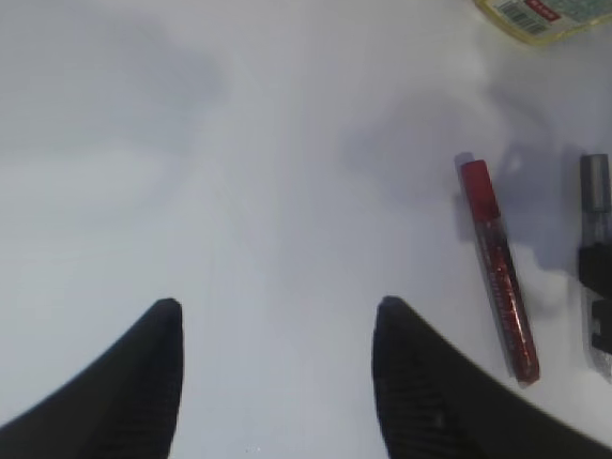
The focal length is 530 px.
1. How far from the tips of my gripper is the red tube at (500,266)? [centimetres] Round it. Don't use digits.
twenty-one centimetres
